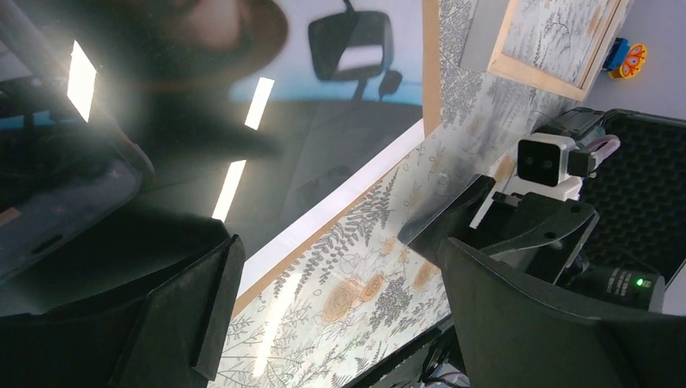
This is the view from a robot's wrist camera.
So how far away from us is the spot at pixel (77,124) in this picture in millimeters?
92 mm.
How far is the spot at pixel (543,235) from where the picture was taken in millimeters?
257 mm.
Tell me the distance from the viewpoint to the spot at pixel (447,123). Measure in millimeters.
270 mm.
Is the spot at pixel (550,262) nearer the camera than the spot at pixel (65,259), or is it the reverse?
The spot at pixel (65,259).
